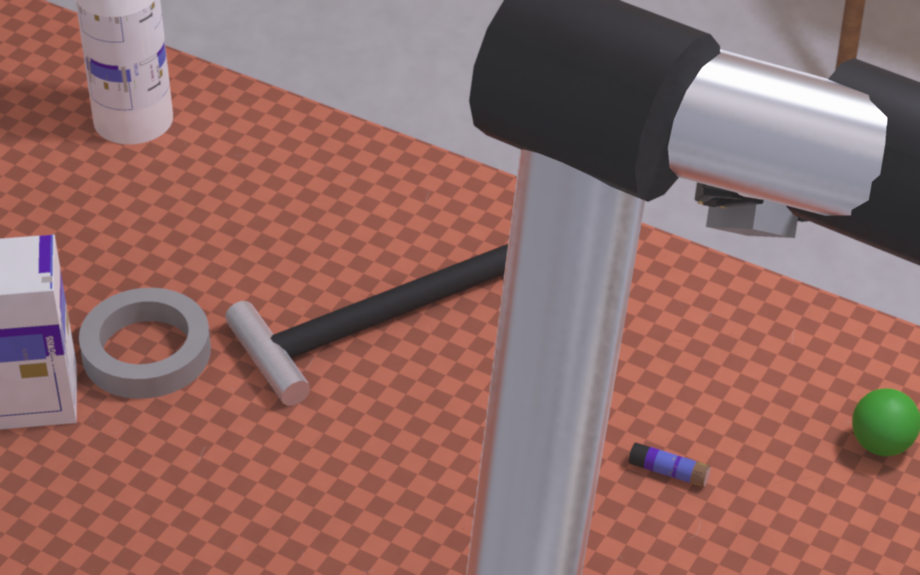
* **depth at the surface at (x=380, y=241):** 2.03 meters
* **the battery at (x=669, y=464) depth:** 1.81 meters
* **measured depth of the ball at (x=886, y=422):** 1.80 meters
* **range the battery at (x=669, y=464) to the ball at (x=886, y=422):** 0.18 meters
* **the hammer at (x=349, y=320) z distance from camera:** 1.92 meters
